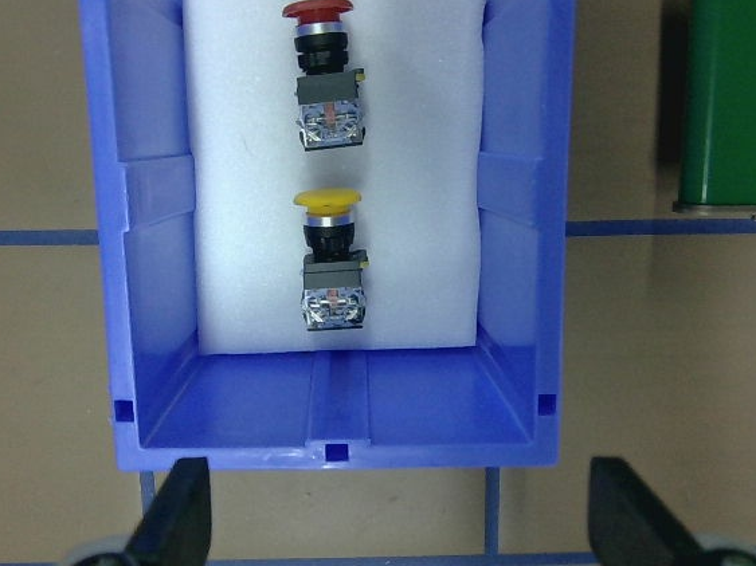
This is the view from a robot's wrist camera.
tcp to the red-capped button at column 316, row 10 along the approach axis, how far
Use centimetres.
18.1 centimetres

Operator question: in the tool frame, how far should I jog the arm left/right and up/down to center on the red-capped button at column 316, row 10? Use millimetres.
left 35 millimetres, then up 161 millimetres

